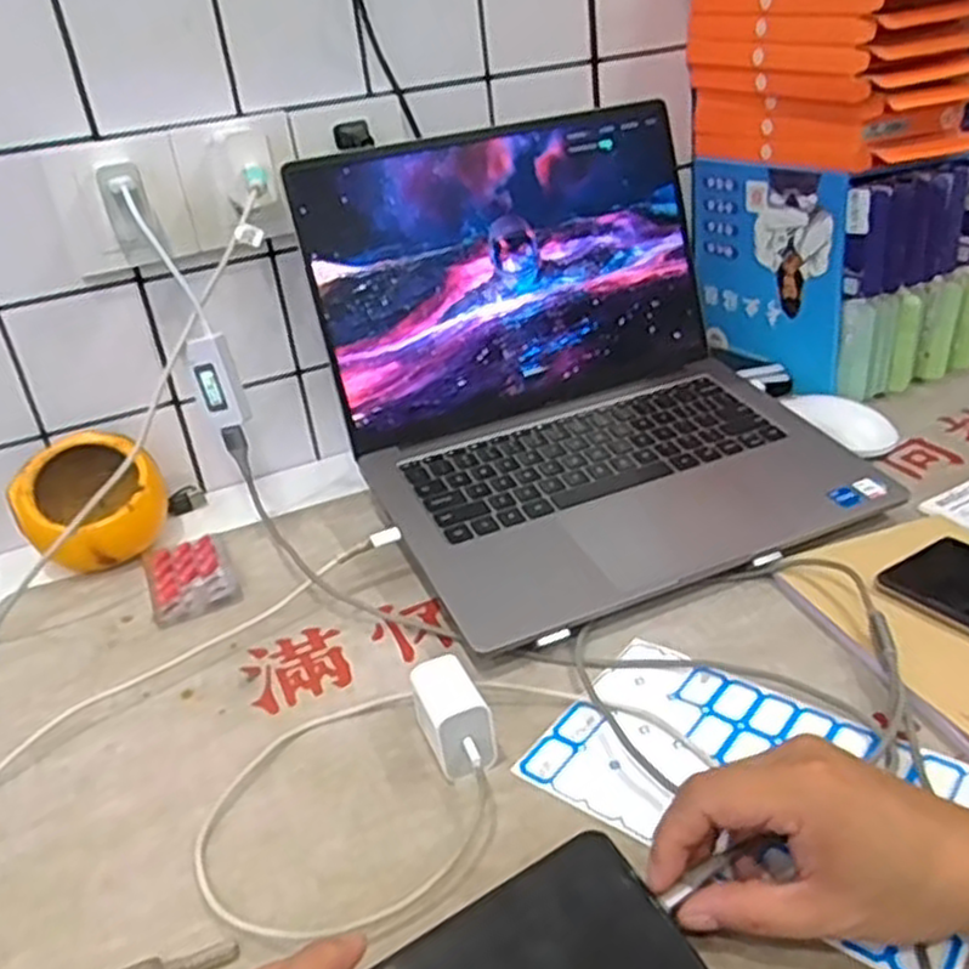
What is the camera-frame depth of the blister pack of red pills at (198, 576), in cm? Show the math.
Edges: (148, 592), (233, 566)
Physical size parallel to the image plane ≈ 6.2 cm
Apparent size = √((233 − 148)² + (592 − 566)²) = 89 px
Focal length ≈ 880 px
Depth = focal length × physical size ÷ apparent size = 880 × 6.2 ÷ 89 = 61.3 cm
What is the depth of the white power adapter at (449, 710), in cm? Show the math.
Edges: (428, 660), (473, 773)
Physical size parallel to the image plane ≈ 6.0 cm
Apparent size = √((473 − 428)² + (773 − 660)²) = 122 px
Depth = focal length × physical size ÷ apparent size = 880 × 6.0 ÷ 122 = 43.3 cm
